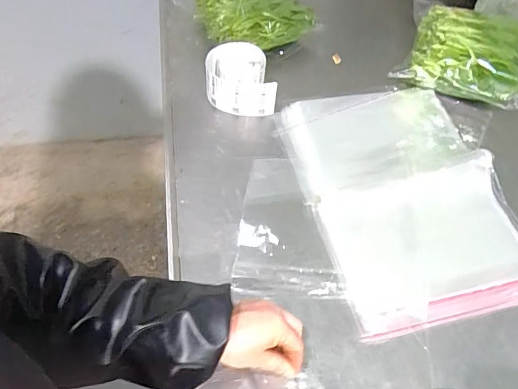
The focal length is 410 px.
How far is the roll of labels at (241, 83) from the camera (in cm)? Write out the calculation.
Edges: (241, 42), (241, 116)
Physical span ≈ 12.2 cm
Apparent span = 116 - 42 = 74 px
Distance from the camera = focal length * physical span / apparent span = 410 * 12.2 / 74 = 67.6 cm
